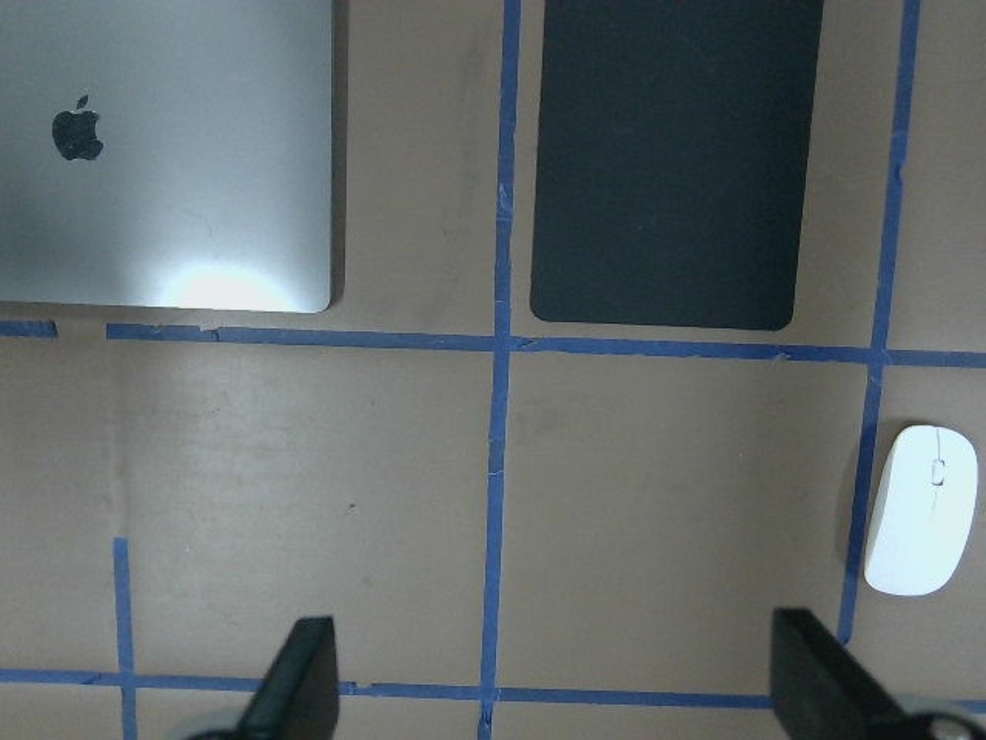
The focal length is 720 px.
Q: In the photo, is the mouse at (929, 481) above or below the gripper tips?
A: In the photo, the mouse at (929, 481) is above the gripper tips.
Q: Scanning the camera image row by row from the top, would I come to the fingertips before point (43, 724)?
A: Yes.
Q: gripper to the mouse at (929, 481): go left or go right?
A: Going by the photo, right.
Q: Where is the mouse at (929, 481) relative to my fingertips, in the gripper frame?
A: It's 259 mm right, 44 mm down and 286 mm forward in the gripper's frame.
